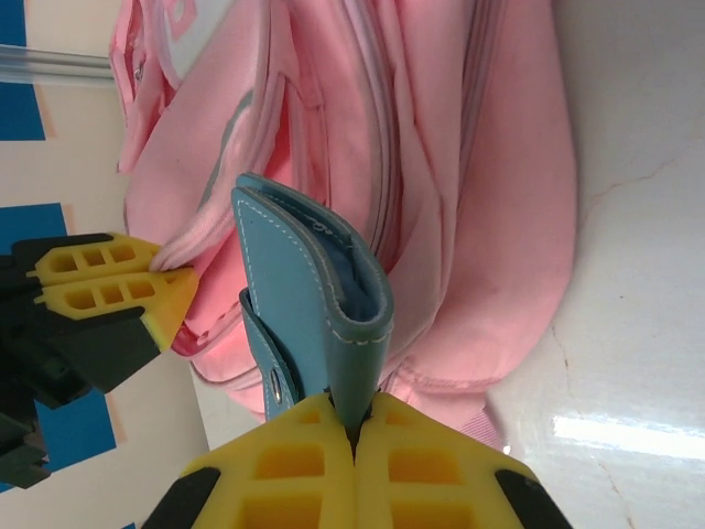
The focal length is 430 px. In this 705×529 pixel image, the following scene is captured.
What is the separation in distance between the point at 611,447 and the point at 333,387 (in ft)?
0.563

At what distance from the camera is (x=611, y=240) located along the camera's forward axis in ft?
0.572

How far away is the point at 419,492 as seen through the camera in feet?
0.194

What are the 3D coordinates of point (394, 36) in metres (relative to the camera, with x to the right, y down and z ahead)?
(0.016, -0.082, 0.155)

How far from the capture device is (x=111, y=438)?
0.697 meters

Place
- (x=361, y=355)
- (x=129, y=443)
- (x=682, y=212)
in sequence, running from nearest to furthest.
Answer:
(x=361, y=355), (x=682, y=212), (x=129, y=443)

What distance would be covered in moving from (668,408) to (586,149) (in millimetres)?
108

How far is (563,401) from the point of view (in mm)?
203

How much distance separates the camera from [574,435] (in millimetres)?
202

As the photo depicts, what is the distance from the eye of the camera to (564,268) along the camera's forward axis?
18.1cm

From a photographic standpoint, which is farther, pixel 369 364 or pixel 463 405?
pixel 463 405

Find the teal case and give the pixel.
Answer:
(314, 291)

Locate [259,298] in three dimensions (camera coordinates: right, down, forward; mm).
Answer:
(-26, 10, 126)

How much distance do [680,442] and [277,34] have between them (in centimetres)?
22.2

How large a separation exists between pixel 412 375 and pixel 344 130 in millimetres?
111

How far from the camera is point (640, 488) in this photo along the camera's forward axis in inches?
7.15

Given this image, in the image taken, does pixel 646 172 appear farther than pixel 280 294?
Yes

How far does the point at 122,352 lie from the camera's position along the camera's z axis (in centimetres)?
19.1
